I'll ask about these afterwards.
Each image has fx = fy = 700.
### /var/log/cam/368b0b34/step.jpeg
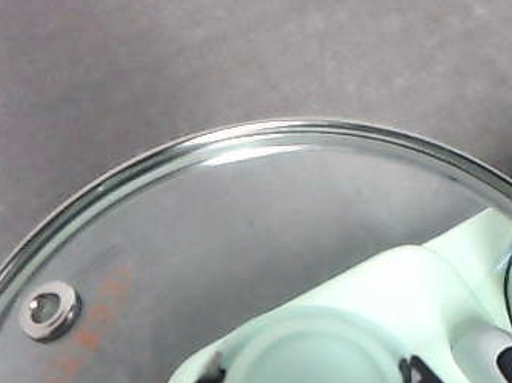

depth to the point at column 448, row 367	166 mm
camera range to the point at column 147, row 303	160 mm
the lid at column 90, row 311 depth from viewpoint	159 mm
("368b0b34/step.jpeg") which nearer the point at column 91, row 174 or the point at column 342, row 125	the point at column 342, row 125
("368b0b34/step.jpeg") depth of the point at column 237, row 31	532 mm
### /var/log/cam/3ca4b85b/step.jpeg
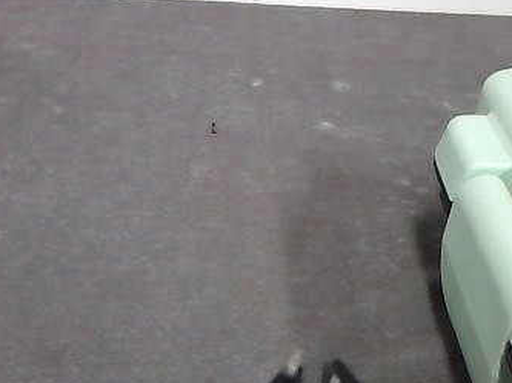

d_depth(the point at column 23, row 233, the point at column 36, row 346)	66 mm
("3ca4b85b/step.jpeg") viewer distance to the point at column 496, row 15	701 mm
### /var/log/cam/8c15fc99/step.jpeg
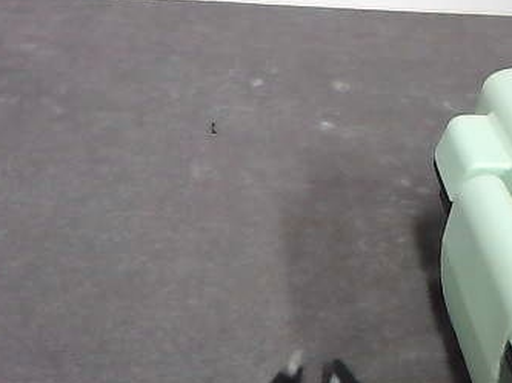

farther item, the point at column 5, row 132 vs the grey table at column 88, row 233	the point at column 5, row 132
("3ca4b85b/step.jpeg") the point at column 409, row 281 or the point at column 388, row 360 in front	the point at column 388, row 360
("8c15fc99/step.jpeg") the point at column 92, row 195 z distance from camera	386 mm
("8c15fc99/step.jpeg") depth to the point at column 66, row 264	334 mm
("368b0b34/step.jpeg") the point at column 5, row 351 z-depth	155 mm
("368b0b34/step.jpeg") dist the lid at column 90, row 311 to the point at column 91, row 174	330 mm
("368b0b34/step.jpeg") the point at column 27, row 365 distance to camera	154 mm
